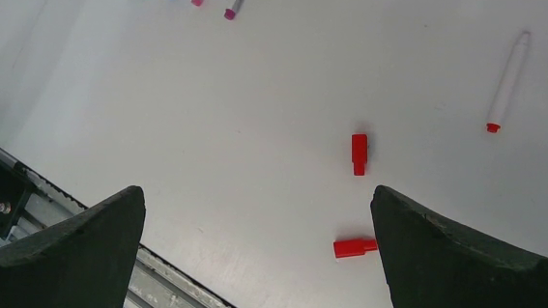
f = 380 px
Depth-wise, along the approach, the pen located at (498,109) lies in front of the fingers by 12.3 cm.
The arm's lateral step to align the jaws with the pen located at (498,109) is 18.6 cm right.
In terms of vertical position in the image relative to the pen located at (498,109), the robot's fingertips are further down.
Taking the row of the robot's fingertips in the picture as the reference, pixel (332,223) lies below it.
